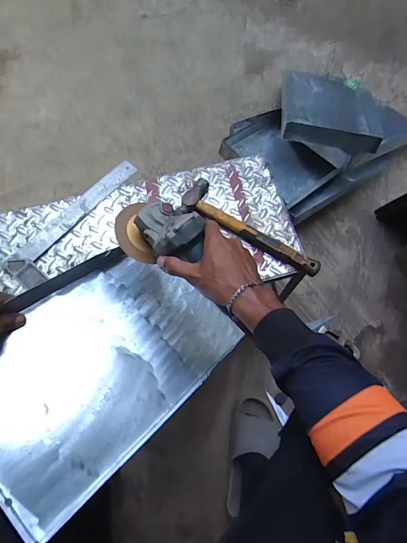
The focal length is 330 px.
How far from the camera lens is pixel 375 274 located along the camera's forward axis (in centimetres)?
99.3

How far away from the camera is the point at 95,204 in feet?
2.398

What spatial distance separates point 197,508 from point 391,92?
1.451 m

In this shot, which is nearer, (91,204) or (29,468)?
(29,468)

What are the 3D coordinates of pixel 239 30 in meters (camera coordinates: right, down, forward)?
(0.143, -0.955, 1.330)

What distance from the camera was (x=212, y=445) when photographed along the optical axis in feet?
2.767

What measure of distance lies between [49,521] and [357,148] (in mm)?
1001

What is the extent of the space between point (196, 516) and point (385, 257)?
86.9 cm

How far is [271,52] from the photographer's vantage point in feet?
4.256

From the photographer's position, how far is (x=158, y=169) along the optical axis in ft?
3.695

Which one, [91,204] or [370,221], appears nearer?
[91,204]

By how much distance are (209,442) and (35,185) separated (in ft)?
3.112

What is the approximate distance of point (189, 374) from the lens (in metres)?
0.552

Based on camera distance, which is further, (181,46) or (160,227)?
(181,46)

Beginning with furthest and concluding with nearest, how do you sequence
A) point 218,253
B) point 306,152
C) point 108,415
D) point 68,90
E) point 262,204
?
point 68,90, point 306,152, point 262,204, point 108,415, point 218,253

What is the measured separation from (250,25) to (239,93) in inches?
13.68

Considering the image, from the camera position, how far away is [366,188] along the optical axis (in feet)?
3.547

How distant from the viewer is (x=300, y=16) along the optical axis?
4.457ft

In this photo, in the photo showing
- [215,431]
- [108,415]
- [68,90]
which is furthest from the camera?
[68,90]

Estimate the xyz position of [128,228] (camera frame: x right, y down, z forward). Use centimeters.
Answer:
(-11.1, -6.3, 49.5)

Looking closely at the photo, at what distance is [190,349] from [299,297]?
49.8cm

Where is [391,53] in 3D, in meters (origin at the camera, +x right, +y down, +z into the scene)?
(0.717, -0.831, 1.276)

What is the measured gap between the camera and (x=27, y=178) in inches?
44.02
